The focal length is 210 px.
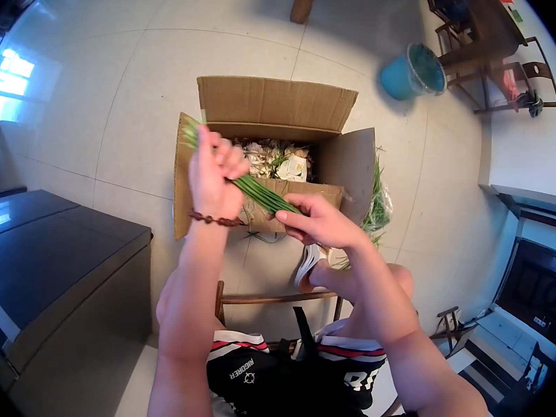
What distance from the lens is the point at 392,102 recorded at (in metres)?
0.856

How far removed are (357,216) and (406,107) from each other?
839 millimetres

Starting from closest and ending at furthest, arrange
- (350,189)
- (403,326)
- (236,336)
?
(403,326)
(236,336)
(350,189)

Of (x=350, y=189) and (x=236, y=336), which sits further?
(x=350, y=189)

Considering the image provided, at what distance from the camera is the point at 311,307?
105.6cm

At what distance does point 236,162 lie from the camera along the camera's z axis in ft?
0.934

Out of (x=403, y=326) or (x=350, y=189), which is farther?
(x=350, y=189)

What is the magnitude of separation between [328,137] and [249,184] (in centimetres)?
42.0

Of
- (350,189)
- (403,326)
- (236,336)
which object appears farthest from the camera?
(350,189)

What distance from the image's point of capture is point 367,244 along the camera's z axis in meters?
0.304

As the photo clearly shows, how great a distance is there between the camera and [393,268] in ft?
1.352

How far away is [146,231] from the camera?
734 millimetres

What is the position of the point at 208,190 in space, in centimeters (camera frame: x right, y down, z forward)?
(-8.9, -2.3, 26.4)

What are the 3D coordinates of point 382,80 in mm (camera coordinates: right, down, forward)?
(526, -627, 823)

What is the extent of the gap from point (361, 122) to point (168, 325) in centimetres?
99.9

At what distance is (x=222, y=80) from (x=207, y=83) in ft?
0.111

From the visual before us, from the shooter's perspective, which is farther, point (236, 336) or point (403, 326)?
point (236, 336)

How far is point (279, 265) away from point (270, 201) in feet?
2.164

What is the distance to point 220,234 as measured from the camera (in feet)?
0.933

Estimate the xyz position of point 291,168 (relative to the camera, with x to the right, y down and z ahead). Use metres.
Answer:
(0.042, -0.121, 0.643)

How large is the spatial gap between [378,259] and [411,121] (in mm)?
966

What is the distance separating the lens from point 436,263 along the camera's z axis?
109.0 cm

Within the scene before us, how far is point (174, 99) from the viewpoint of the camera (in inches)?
28.69
